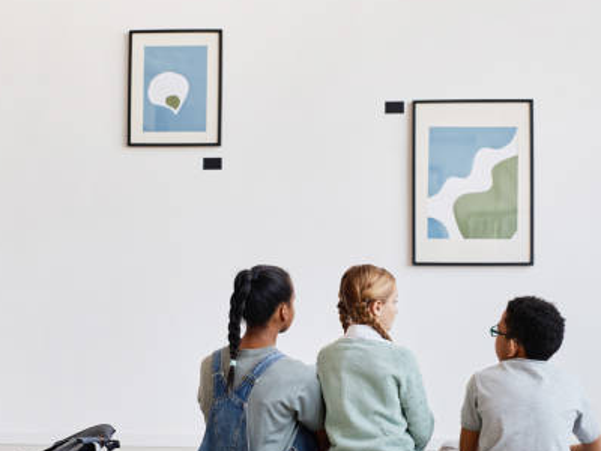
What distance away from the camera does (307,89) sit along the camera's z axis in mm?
4226

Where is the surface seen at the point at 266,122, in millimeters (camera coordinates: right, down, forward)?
(-179, -546, 4225)

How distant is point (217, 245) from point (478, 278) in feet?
4.52

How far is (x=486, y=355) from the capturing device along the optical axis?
13.3ft

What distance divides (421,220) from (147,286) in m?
1.48

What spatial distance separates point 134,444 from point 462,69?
2591 mm

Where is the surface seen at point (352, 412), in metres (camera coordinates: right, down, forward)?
(0.16, 0.58, 2.42)

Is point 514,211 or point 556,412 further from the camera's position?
point 514,211

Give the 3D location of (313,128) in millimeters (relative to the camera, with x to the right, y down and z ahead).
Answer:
(68, -513, 4207)

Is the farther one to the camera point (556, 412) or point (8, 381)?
point (8, 381)

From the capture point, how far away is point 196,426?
4094mm

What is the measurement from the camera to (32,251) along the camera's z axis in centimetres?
426

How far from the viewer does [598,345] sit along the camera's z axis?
400cm

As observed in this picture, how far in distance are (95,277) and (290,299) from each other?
1966 mm

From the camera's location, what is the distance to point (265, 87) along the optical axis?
4238 millimetres

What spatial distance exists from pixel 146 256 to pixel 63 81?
1051 mm

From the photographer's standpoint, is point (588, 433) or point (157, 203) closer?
point (588, 433)

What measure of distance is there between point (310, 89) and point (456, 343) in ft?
5.05

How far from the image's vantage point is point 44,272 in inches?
167

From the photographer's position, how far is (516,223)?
4058 mm

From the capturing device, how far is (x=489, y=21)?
4.18 meters
